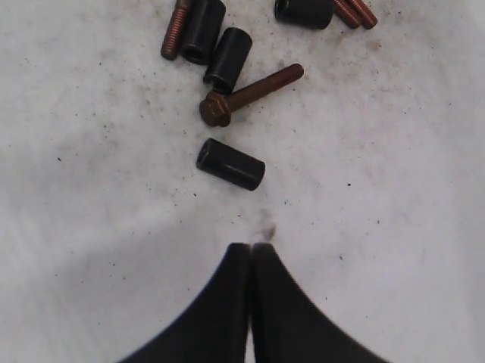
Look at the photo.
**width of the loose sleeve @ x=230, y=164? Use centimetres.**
That'd be about 1.7 cm.

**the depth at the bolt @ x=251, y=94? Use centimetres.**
I'd estimate 21.2 cm.

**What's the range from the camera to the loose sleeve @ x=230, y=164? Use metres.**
Looks like 0.194 m.

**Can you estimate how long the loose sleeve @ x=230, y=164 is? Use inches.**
I'd put the loose sleeve @ x=230, y=164 at 1.4 in.

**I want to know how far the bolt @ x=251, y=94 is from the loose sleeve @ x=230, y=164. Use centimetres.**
Roughly 4.5 cm in a straight line.

